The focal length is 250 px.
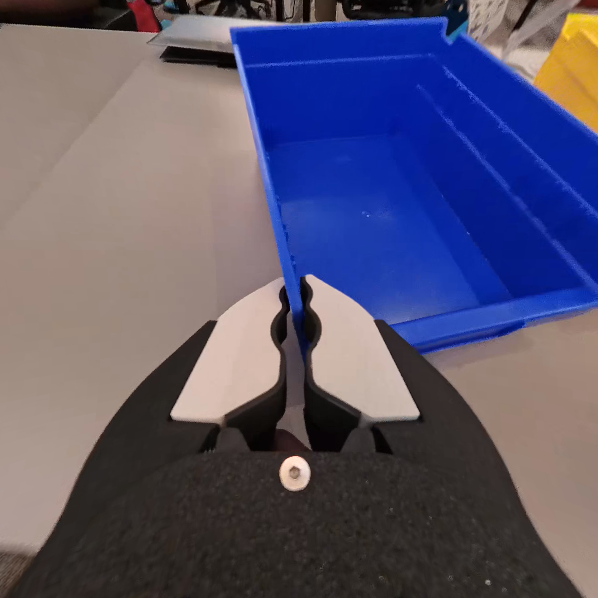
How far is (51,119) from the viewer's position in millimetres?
330

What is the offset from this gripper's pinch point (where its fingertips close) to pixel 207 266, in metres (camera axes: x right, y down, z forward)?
(-0.081, -0.020, 0.084)

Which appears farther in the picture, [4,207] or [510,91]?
[4,207]

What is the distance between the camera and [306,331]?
0.11m

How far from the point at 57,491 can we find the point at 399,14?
1964 mm

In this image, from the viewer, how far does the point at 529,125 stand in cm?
18.7

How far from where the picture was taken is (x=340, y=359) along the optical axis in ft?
0.26

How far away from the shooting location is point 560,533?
0.15m

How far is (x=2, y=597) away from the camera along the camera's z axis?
0.423 ft

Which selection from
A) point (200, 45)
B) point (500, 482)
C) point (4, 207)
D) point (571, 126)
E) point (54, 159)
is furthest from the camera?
point (200, 45)

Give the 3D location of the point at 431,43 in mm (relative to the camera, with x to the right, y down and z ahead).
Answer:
(130, -251, 246)

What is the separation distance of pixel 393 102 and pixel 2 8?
33.83 inches

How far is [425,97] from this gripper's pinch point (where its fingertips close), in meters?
0.27

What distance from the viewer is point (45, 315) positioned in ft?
0.66

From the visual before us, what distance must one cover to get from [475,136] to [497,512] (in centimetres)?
28.5

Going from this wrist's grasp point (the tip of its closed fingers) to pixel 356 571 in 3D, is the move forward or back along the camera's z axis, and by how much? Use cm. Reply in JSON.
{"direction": "back", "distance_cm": 10.5}

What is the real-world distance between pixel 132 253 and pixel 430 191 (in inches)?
12.17

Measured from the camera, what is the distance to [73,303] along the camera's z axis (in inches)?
8.15

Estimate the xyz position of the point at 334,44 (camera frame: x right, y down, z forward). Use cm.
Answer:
(3.4, -24.2, 23.9)

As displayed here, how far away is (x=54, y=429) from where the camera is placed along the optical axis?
165 millimetres

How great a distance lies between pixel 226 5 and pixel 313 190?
9.585ft

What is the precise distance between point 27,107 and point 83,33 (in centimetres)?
29.6

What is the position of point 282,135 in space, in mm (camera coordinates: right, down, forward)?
(-19, -195, 298)

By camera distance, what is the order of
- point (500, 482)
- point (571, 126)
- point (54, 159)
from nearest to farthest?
point (500, 482)
point (571, 126)
point (54, 159)

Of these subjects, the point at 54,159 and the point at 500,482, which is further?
the point at 54,159

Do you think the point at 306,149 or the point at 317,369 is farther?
the point at 306,149

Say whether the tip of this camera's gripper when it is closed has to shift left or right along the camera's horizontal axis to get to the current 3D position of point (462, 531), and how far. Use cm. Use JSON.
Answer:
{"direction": "right", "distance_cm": 2.9}
